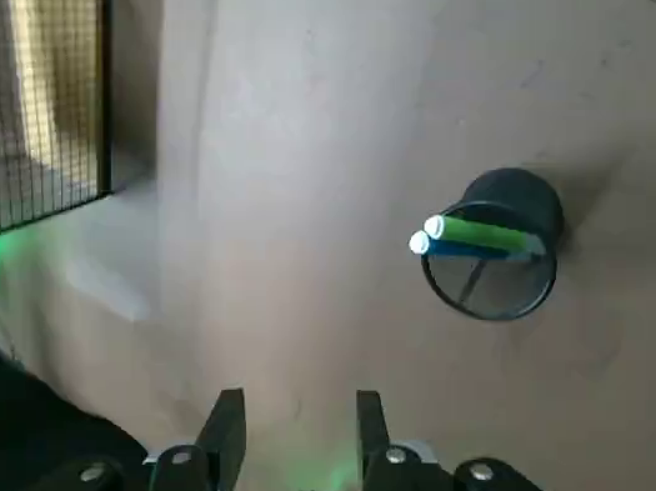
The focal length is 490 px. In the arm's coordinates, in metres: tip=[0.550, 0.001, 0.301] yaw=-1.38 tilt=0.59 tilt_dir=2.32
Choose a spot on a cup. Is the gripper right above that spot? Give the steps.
Cup: pixel (526, 203)
Going straight down, the gripper lands at: (477, 205)
Gap right in the picture ≈ 0.029 m
Gap up in the picture ≈ -0.002 m
Picture right, in the arm's axes = (cos(yaw), sin(yaw)) = (cos(-1.38), sin(-1.38)) = (0.190, -0.982)
Picture up, in the arm's axes = (-sin(yaw), cos(yaw)) = (0.982, 0.190)
Move = gap right × picture right + gap up × picture up = 0.029 × (0.190, -0.982) + (-0.002) × (0.982, 0.190) = (0.004, -0.029) m
Goal = tip + move = (0.550, 0.001) + (0.004, -0.029) = (0.554, -0.028) m
Distance to move = √(0.004² + (-0.029)²) = 0.029 m
Lined up (within 0.02 m)? 0.029 ≥ 0.02, so no
